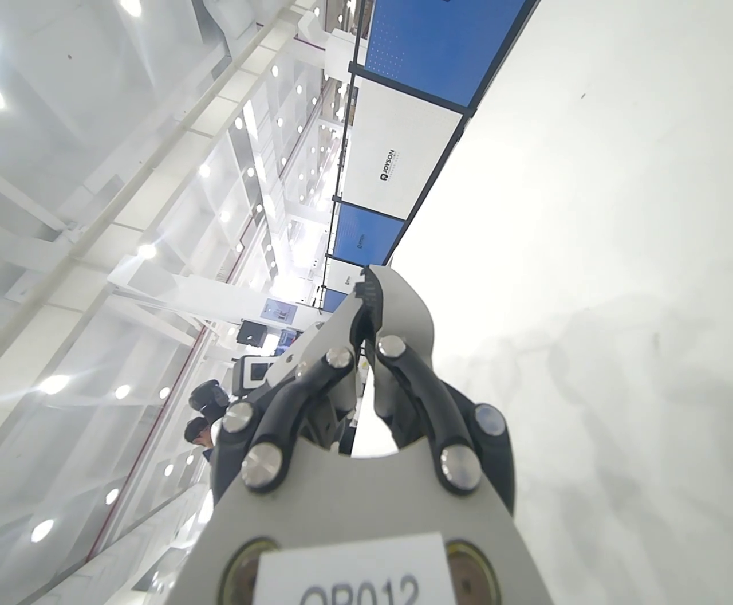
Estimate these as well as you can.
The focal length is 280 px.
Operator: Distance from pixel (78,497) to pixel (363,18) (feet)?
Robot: 25.2 feet
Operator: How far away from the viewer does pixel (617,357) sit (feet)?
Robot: 0.4 feet
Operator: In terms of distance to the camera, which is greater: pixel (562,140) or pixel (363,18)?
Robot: Pixel (363,18)
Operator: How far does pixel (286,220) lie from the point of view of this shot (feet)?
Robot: 22.6 feet
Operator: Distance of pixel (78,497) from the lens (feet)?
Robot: 13.9 feet
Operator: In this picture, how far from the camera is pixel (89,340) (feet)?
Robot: 13.0 feet
